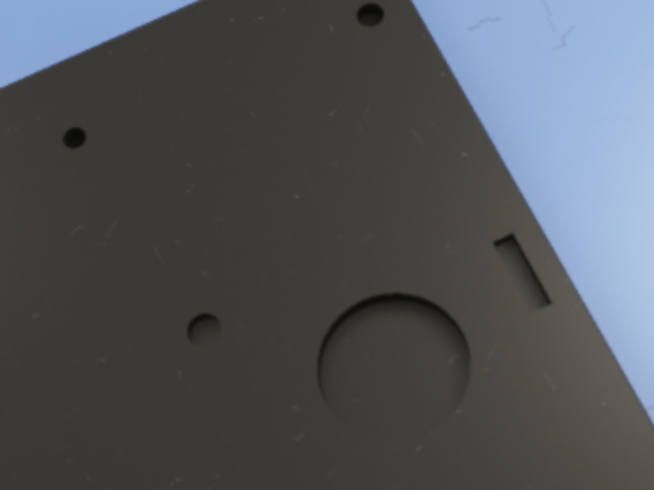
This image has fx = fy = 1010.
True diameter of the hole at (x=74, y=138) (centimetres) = 0.5 centimetres
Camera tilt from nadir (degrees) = 25°
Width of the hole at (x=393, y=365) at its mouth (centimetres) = 3.0 centimetres
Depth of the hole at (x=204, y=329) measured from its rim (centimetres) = 0.3 centimetres
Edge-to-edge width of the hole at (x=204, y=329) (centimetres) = 0.7 centimetres
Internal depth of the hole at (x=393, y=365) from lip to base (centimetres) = 0.5 centimetres
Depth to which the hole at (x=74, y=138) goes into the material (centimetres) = 0.4 centimetres
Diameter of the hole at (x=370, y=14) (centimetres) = 0.6 centimetres
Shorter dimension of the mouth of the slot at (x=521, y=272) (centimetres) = 0.5 centimetres
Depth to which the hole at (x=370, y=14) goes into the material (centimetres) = 0.4 centimetres
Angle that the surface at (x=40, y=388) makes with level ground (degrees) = 0°
